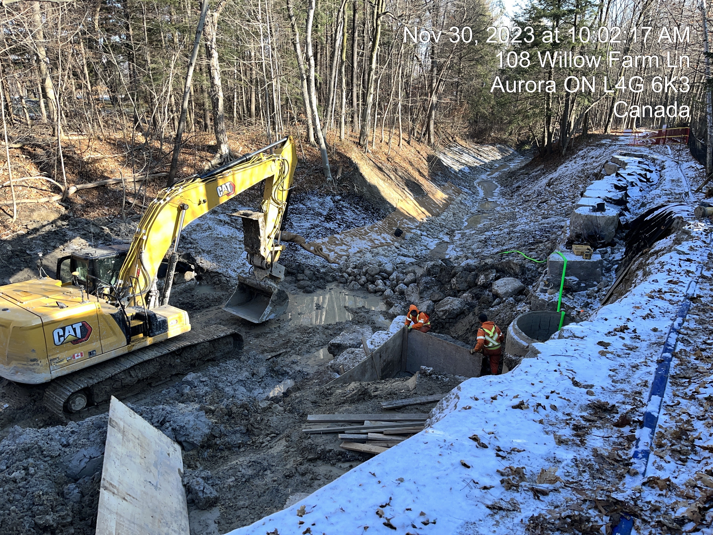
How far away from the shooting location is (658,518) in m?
3.65

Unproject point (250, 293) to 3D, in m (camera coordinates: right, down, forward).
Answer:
(-2.72, 0.67, 11.97)

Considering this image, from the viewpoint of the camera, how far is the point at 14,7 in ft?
47.0

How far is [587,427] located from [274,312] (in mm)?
7964

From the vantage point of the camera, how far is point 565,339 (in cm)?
659

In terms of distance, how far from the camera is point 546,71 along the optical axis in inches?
1119

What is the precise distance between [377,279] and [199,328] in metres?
5.93

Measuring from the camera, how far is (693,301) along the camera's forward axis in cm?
716

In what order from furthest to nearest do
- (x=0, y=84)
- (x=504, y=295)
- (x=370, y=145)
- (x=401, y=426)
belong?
(x=370, y=145) → (x=0, y=84) → (x=504, y=295) → (x=401, y=426)

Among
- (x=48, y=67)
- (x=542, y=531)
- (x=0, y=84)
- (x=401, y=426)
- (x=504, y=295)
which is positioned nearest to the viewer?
(x=542, y=531)

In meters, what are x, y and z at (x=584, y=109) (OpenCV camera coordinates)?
(17.67, -12.20, 36.03)

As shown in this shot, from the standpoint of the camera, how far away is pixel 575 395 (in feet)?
17.5

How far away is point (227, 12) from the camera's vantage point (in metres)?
21.6

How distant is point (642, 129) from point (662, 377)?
41.1 metres

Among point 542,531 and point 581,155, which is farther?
point 581,155

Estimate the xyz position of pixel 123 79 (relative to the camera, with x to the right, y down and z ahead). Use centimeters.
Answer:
(-896, -723, 1791)

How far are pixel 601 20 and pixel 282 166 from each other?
3270 centimetres

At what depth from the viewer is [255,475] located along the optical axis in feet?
19.0

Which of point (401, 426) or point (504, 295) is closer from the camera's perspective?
point (401, 426)

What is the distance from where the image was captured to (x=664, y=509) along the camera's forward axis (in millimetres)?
3721

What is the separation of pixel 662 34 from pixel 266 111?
29325mm

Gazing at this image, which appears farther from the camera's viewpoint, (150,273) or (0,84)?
(0,84)

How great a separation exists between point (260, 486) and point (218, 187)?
618cm
